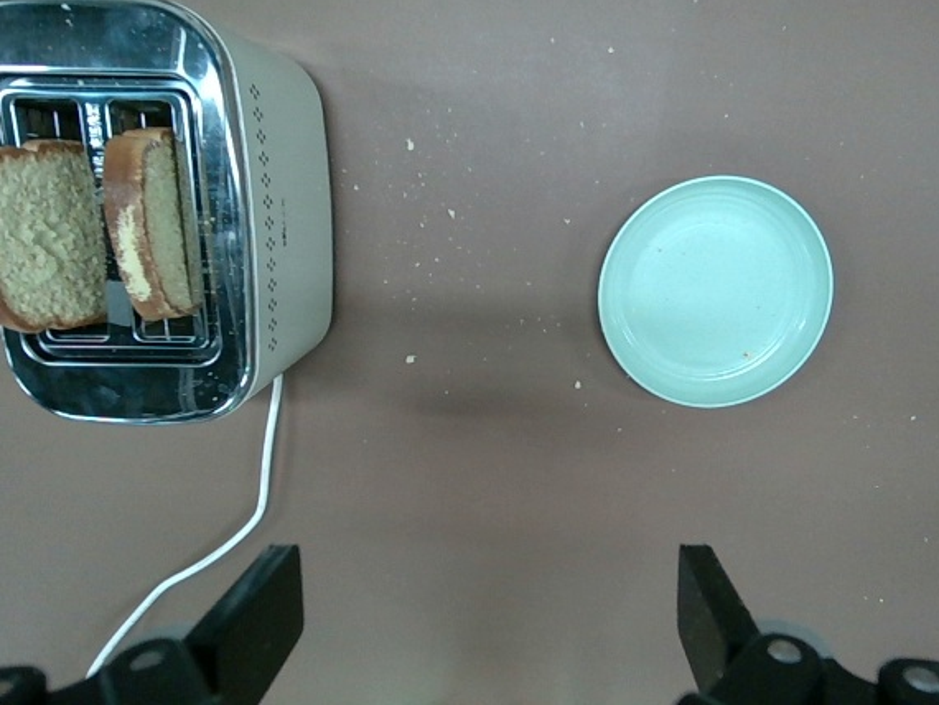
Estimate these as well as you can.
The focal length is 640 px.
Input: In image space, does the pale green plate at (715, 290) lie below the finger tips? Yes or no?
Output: No.
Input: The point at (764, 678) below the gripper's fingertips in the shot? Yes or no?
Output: Yes.
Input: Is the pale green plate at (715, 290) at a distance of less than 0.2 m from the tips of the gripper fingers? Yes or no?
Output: No.
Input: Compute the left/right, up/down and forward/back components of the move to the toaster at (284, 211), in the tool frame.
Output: 0.155 m left, then 0.109 m up, then 0.268 m forward.
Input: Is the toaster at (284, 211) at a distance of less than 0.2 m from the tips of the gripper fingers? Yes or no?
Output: No.
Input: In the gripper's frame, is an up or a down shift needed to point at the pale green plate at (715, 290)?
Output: Up.
